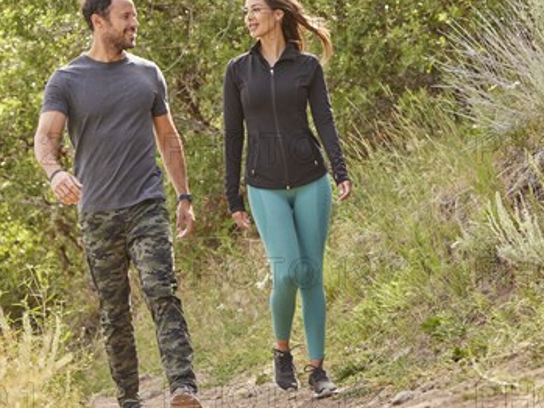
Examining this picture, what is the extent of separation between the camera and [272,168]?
14502 millimetres

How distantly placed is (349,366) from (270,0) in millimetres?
2792

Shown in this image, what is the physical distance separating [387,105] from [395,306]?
7780mm

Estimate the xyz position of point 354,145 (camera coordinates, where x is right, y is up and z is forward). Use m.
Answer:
(0.74, 0.52, 23.67)

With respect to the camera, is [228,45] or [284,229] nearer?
[284,229]

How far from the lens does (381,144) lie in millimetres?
24879

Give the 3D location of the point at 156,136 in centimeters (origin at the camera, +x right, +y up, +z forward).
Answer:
(-62, 37, 1425)

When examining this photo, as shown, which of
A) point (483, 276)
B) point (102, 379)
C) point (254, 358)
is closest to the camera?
point (483, 276)

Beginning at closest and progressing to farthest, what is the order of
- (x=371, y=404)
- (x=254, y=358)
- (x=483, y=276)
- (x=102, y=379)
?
(x=371, y=404) → (x=483, y=276) → (x=254, y=358) → (x=102, y=379)

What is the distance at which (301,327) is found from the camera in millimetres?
20579

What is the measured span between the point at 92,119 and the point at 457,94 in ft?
33.5

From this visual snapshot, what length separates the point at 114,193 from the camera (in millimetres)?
13497

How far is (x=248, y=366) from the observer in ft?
67.8

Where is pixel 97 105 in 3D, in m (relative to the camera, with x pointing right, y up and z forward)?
(-0.90, 0.51, 13.57)

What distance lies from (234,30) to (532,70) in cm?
990

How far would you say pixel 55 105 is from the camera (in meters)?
13.5

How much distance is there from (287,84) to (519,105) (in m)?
4.11

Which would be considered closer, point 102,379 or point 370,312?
point 370,312

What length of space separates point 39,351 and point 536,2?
566cm

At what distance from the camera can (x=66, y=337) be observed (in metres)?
12.8

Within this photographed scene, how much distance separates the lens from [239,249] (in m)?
27.8

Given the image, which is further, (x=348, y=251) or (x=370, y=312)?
(x=348, y=251)

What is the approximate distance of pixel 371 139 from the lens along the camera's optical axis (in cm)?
2488
